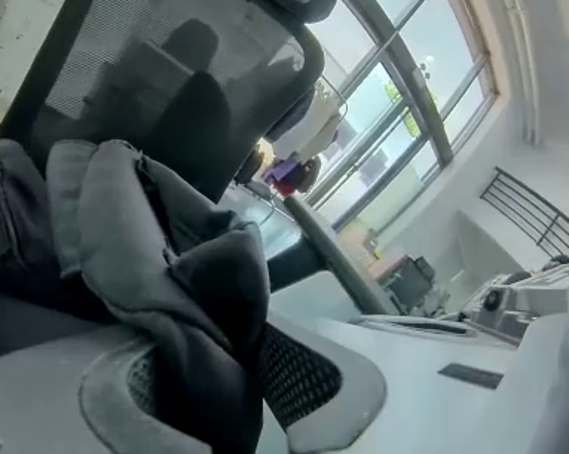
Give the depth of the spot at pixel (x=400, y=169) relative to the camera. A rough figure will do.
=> 361 cm
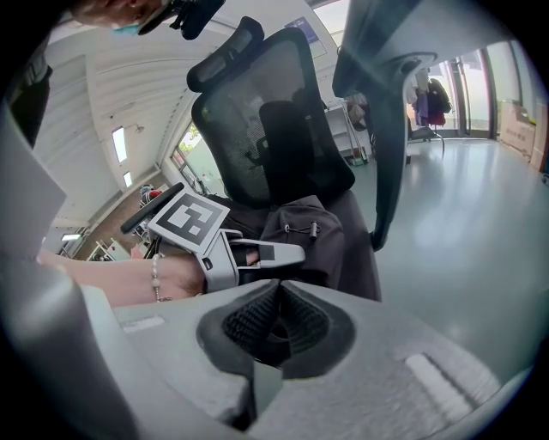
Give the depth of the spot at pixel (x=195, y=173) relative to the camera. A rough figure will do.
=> 368 cm
